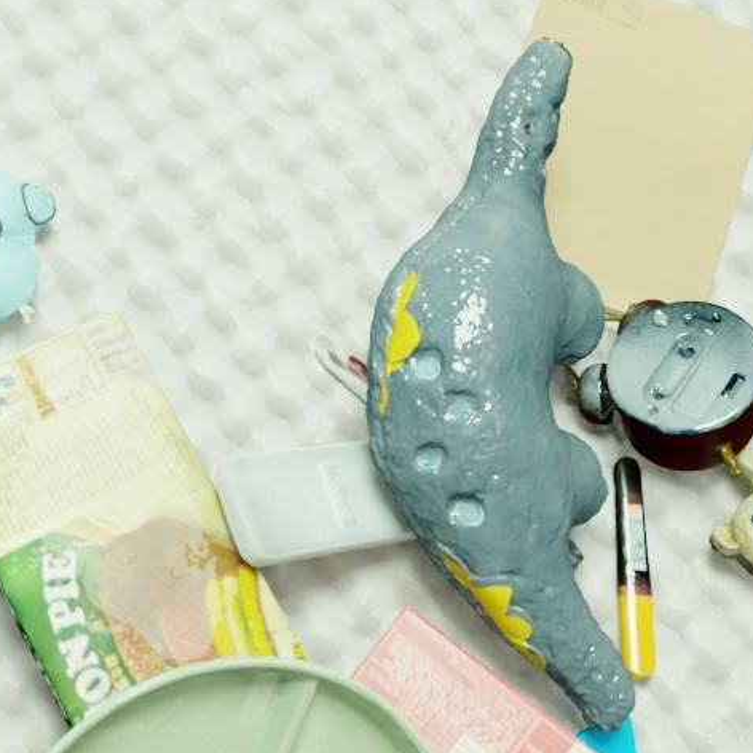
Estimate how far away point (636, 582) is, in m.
0.786
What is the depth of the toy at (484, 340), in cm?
73.7
